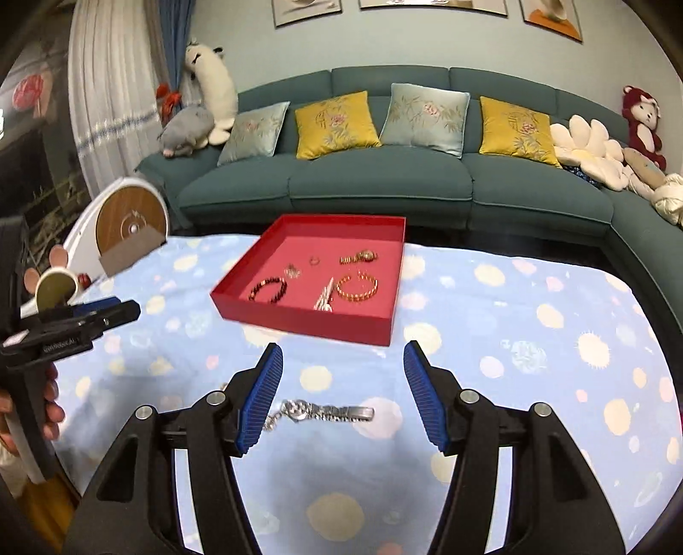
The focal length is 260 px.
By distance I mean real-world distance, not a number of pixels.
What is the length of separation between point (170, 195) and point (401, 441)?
1543 millimetres

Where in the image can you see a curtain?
(109, 98)

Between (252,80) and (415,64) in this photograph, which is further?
(252,80)

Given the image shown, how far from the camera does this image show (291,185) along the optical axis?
100.8 centimetres

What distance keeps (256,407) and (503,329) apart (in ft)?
1.03

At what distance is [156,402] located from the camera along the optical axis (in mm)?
240

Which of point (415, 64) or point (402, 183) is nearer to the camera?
point (402, 183)

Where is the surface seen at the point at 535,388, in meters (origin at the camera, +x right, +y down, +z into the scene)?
(0.211, 0.121, 0.210)

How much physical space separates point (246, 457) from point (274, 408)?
0.06 meters

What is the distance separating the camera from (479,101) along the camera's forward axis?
3.446 ft

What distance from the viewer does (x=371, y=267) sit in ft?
1.37

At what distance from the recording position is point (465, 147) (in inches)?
42.68

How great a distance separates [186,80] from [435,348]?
2398mm

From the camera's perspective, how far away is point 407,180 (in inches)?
34.45

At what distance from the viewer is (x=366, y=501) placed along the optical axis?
15.8cm

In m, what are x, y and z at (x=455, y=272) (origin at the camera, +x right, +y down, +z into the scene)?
(0.176, -0.007, 0.382)

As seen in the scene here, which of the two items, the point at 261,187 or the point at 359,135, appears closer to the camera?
the point at 261,187

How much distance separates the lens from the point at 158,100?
118.1 cm
